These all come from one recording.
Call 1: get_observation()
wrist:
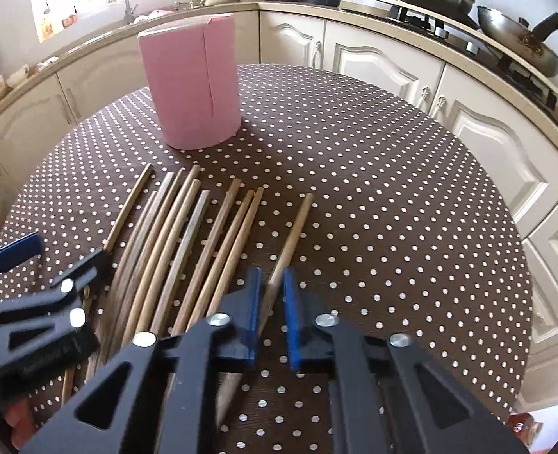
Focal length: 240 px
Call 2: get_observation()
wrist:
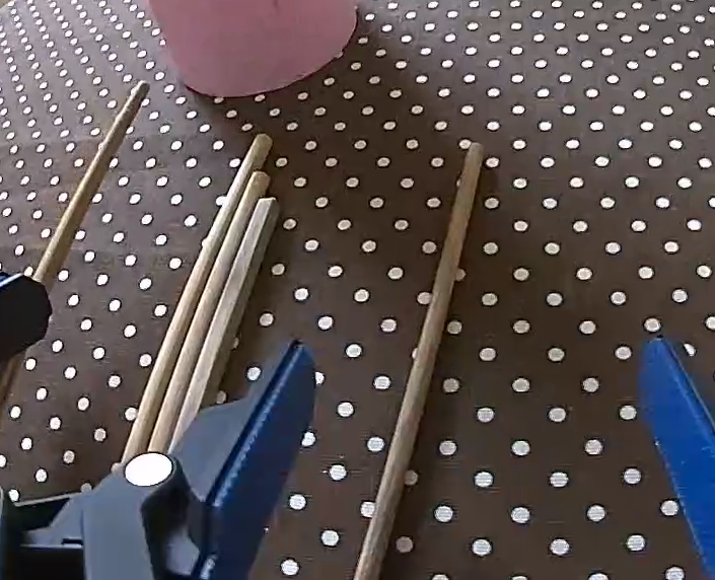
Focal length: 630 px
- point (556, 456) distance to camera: 14.1 cm.
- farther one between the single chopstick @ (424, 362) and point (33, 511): The single chopstick @ (424, 362).
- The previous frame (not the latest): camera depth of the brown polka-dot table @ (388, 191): 17.5 cm.
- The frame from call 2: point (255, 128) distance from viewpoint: 21.9 cm.
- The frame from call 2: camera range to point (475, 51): 22.2 cm.
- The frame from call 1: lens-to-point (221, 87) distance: 16.5 cm.
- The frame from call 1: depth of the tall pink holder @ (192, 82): 14.9 cm.
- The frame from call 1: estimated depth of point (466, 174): 19.6 cm.
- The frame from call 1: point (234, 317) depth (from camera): 8.5 cm.
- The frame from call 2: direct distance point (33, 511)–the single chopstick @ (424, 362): 10.4 cm.
